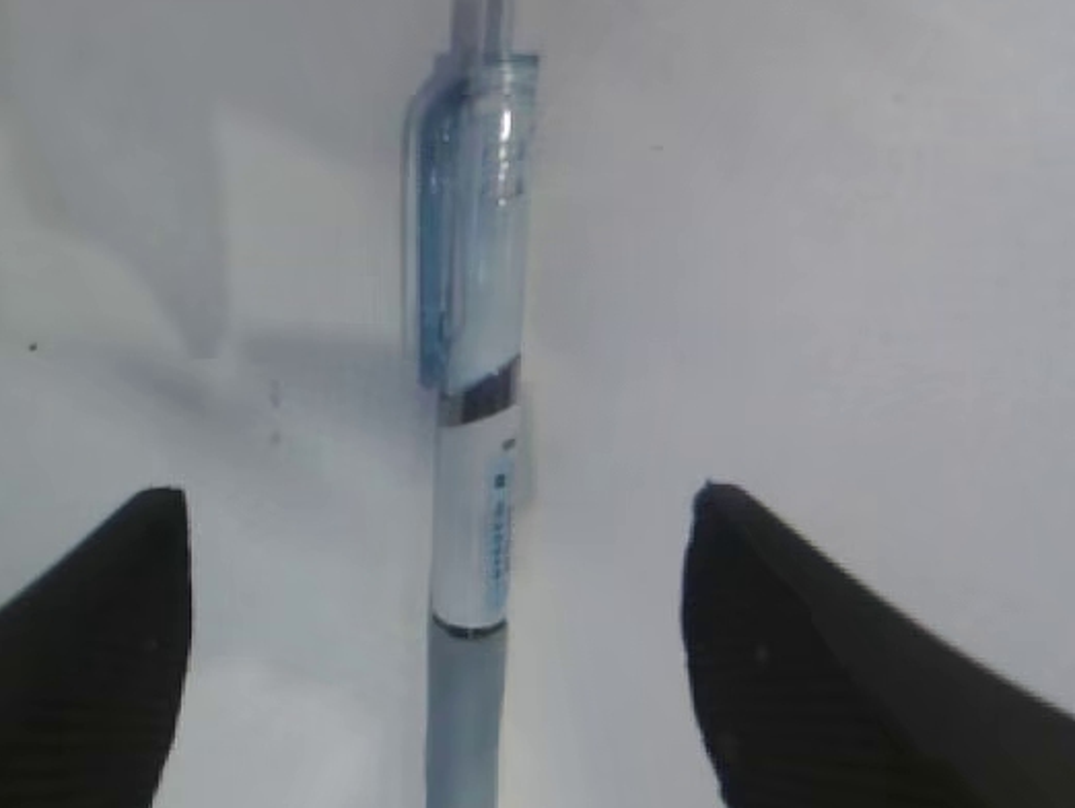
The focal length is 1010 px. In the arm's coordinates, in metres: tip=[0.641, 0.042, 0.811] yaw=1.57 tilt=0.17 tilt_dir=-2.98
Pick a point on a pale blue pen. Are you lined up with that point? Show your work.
Pale blue pen: at (476, 390)
Where the gripper would land: (438, 477)
Error right in the picture: about 0.005 m
Error up in the picture: about 0.013 m
Picture right, in the arm's axes = (cos(yaw), sin(yaw)) = (cos(1.57), sin(1.57)) = (0.001, 1.000)
Picture up, in the arm's axes = (-sin(yaw), cos(yaw)) = (-1.000, 0.001)
Move = error right * picture right + error up * picture up = 0.005 * (0.001, 1.000) + 0.013 * (-1.000, 0.001) = (-0.013, 0.005) m
Target = tip + move = (0.641, 0.042) + (-0.013, 0.005) = (0.628, 0.047) m
Distance to move = sqrt((-0.013)^2 + 0.005^2) = 0.014 m
Lined up (within 0.02 m)? 0.014 < 0.02, so yes
